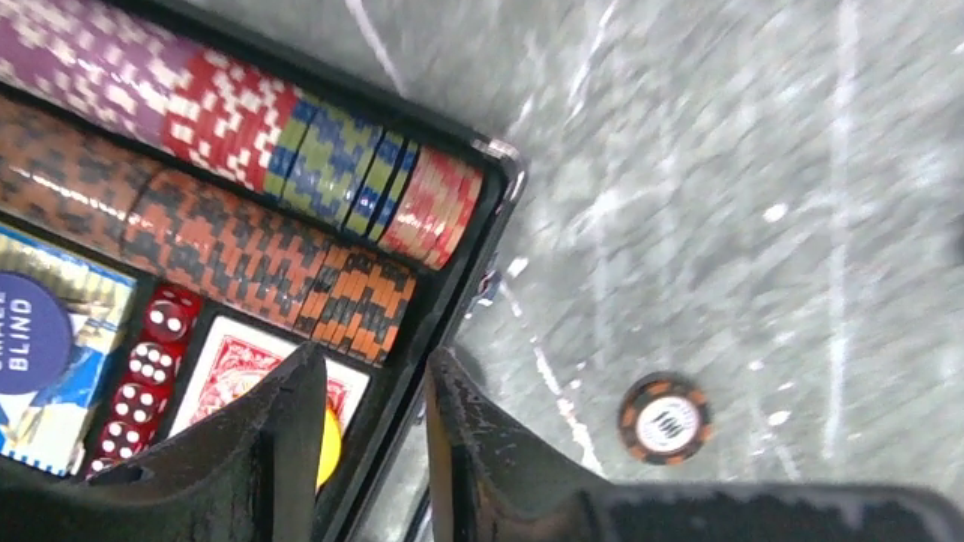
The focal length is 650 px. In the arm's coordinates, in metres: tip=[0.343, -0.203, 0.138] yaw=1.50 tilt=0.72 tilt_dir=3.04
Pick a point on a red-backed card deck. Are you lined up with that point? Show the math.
Red-backed card deck: pixel (242, 350)
Going straight down, the gripper lands at: (380, 288)
Gap right in the picture ≈ -0.054 m
Gap up in the picture ≈ -0.029 m
Picture right, in the arm's axes = (cos(yaw), sin(yaw)) = (cos(1.50), sin(1.50)) = (0.071, 0.997)
Picture up, in the arm's axes = (-sin(yaw), cos(yaw)) = (-0.997, 0.071)
Move = gap right × picture right + gap up × picture up = -0.054 × (0.071, 0.997) + (-0.029) × (-0.997, 0.071) = (0.025, -0.056) m
Goal = tip + move = (0.343, -0.203) + (0.025, -0.056) = (0.368, -0.259) m
Length of the move = √(0.025² + (-0.056)²) = 0.061 m
Lined up (within 0.02 m)? 0.061 ≥ 0.02, so no
